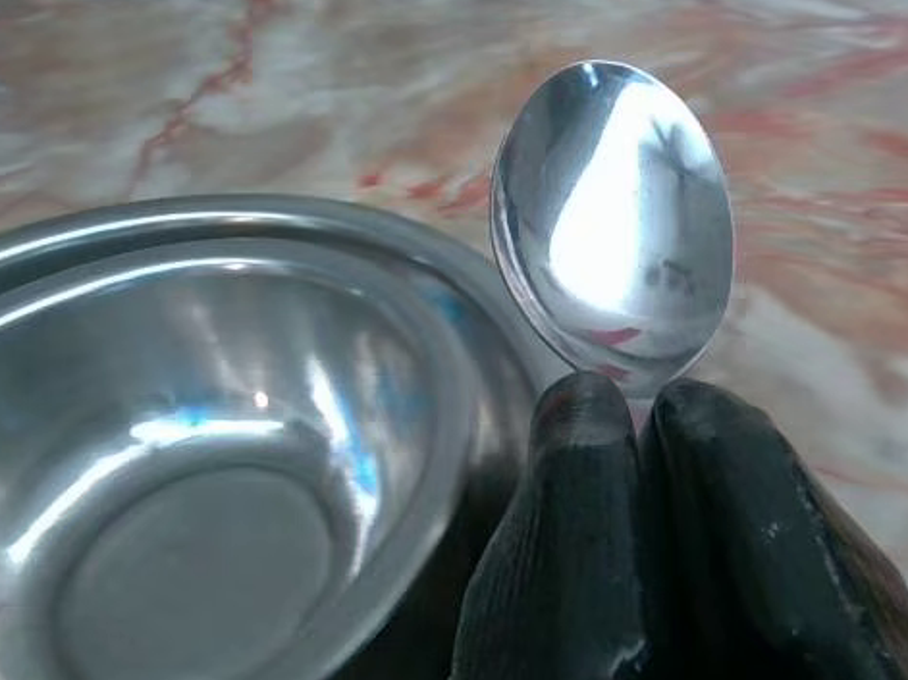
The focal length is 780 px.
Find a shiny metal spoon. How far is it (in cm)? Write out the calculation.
Location: (610, 191)
Endpoints: (515, 121), (718, 324)
Span in pixels = sqrt((718 - 515)^2 + (324 - 121)^2) = 287 px
Actual span: about 5.0 cm
Depth = focal length * actual span / span in pixels = 780 * 5.0 / 287 = 13.6 cm
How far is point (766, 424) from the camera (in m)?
0.080
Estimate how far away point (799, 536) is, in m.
0.064
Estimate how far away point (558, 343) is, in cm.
13.4
